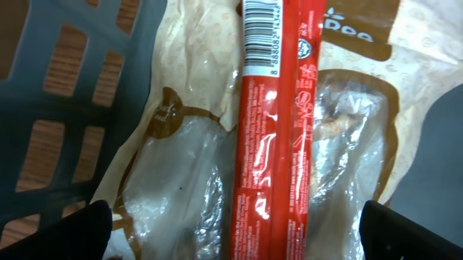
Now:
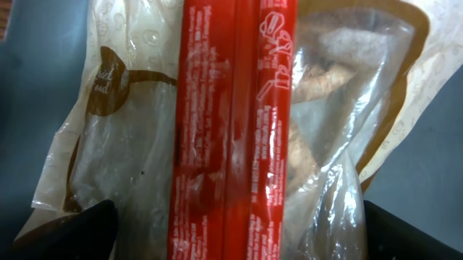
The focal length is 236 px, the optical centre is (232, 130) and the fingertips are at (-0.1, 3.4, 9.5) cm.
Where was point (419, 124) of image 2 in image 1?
[419, 160]
